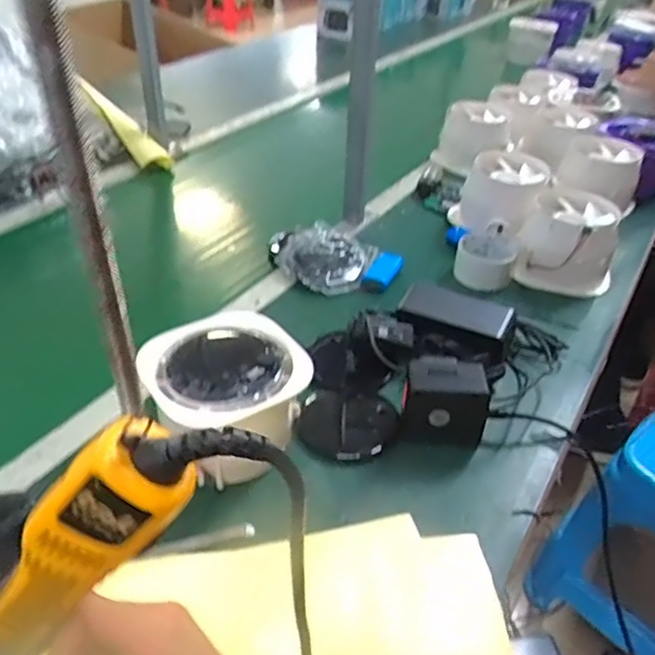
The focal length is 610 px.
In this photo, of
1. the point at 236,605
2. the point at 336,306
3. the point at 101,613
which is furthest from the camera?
the point at 336,306

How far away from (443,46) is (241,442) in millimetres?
2482

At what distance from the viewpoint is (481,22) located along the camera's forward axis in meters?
2.347

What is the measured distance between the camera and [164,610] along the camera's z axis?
0.335 m

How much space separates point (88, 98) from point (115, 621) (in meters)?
1.120

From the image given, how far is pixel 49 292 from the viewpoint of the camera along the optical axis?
3.182 ft

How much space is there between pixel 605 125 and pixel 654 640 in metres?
0.904

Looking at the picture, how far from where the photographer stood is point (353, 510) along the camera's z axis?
0.548 meters

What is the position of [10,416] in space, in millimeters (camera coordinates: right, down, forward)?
(-486, 136, 935)

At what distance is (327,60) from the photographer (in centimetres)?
215.1

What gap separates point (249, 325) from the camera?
1.948 ft

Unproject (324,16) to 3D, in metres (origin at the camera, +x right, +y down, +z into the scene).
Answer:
(-0.011, -1.034, 2.029)

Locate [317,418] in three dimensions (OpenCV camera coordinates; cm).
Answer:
(-1.0, 9.5, 63.6)

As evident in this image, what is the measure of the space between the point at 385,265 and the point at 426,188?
0.272 m

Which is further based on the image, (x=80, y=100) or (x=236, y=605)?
(x=80, y=100)

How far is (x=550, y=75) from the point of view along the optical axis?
4.418ft

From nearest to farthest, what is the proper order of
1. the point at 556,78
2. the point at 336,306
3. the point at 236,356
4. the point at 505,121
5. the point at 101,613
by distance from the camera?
the point at 101,613
the point at 236,356
the point at 336,306
the point at 505,121
the point at 556,78

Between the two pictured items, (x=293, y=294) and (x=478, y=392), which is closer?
(x=478, y=392)

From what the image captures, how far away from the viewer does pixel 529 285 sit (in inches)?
33.34

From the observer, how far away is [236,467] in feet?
1.820

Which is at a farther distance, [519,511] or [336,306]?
[336,306]

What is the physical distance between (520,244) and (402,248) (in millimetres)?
168

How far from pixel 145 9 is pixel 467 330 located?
776 mm
